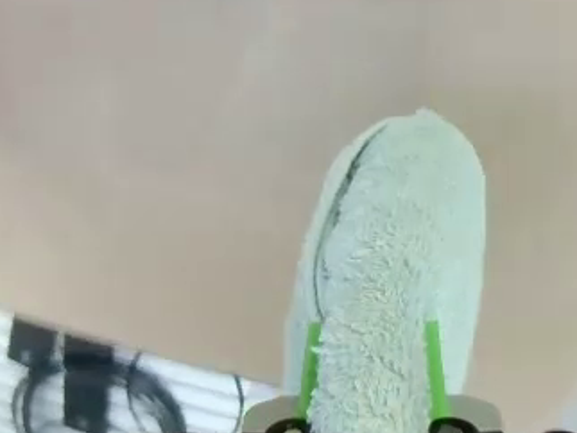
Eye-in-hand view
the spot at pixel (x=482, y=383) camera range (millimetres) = 541
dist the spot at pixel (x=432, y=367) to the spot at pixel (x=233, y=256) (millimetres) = 422
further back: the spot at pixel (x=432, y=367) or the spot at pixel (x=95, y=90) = spot at pixel (x=95, y=90)
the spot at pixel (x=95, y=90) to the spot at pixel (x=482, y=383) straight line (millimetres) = 413
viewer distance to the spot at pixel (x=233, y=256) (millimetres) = 537
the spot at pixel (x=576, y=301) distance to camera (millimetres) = 508
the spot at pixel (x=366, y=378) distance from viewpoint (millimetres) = 117
